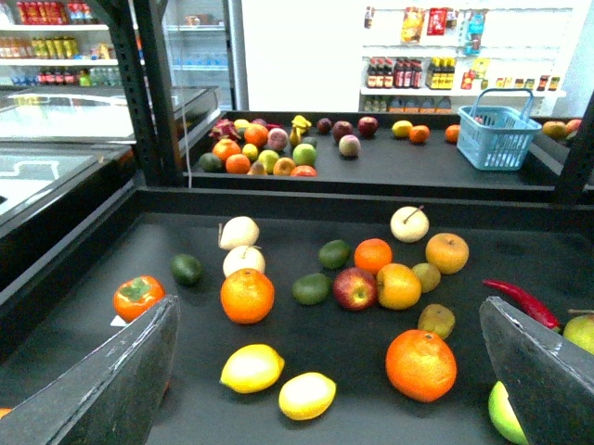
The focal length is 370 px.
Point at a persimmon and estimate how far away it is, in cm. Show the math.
Position in the image: (137, 297)
Endpoints: (115, 311), (157, 280)
Size in the image = √((157 − 115)² + (311 − 280)²) = 52 px
Actual size ≈ 8.8 cm
Distance from the camera = focal length × actual size / size in the image = 370 × 8.8 / 52 = 62.6 cm
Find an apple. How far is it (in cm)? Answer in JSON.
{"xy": [355, 288], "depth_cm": 66.4}
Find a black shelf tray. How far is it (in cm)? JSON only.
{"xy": [75, 307], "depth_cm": 71.9}
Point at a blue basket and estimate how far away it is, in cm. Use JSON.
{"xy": [501, 134], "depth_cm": 133.3}
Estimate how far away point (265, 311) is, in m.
0.659
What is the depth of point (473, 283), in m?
0.766
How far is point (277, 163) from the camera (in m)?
1.225
